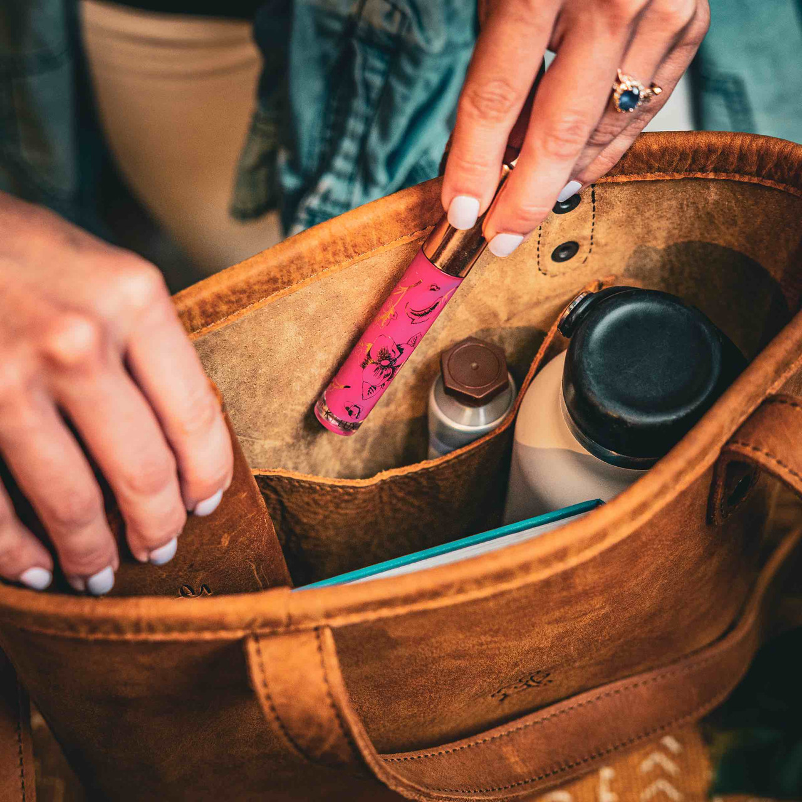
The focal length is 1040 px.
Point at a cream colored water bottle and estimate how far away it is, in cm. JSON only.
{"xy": [615, 398], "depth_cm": 37.4}
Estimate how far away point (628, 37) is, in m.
0.38
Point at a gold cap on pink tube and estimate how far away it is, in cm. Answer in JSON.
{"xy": [460, 240], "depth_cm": 39.8}
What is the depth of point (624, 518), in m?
0.34
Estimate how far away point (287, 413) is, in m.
0.45
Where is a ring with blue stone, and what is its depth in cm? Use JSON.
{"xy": [631, 93], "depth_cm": 38.7}
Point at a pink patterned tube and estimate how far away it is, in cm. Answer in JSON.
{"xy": [385, 345], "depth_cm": 42.2}
